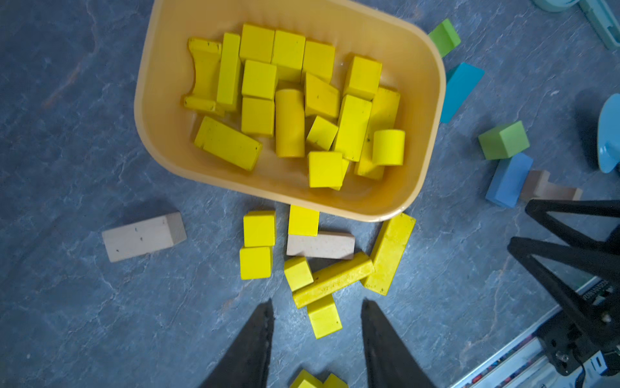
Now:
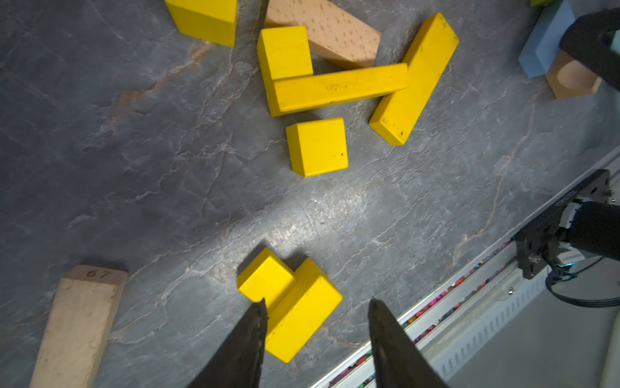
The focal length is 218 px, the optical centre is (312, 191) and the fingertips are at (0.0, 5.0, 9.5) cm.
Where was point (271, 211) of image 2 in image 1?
[303, 347]
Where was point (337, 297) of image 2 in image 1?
out of view
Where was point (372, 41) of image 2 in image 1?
[350, 244]
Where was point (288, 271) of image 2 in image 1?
[317, 385]
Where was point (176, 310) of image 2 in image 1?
out of view
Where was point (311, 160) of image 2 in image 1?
[318, 329]
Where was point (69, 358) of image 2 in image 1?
out of view
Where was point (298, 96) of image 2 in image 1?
[306, 299]
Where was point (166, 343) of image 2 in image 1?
out of view
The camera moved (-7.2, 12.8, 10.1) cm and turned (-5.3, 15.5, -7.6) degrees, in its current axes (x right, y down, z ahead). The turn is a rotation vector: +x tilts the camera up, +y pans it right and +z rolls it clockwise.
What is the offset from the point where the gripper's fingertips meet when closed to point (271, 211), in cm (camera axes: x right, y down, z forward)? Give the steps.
In image 1: (303, 347)
Lens distortion: small, but non-square pixels can throw off triangulation
Depth by eye ≈ 15.9 cm
Right of the camera = (x - centre x) × depth / focal length = (271 - 312) × 15.9 / 218 = -3.0 cm
Down from the camera = (y - centre y) × depth / focal length = (211 - 191) × 15.9 / 218 = 1.5 cm
From the fingertips = (right, down, depth) - fingertips = (-3.0, 1.5, 15.9) - (0.0, 5.0, 9.5) = (-3.0, -3.5, 6.4) cm
Would the fingertips close on that exact spot? no
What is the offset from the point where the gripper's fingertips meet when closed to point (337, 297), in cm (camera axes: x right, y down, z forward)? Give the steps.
In image 1: out of view, so can't triangulate
Depth by eye ≈ 16.0 cm
Right of the camera ≈ 1.9 cm
Down from the camera ≈ 7.3 cm
From the fingertips = (right, down, depth) - fingertips = (1.9, 7.3, 16.0) - (0.0, 5.0, 9.5) = (1.9, 2.3, 6.5) cm
Would the fingertips close on that exact spot? no
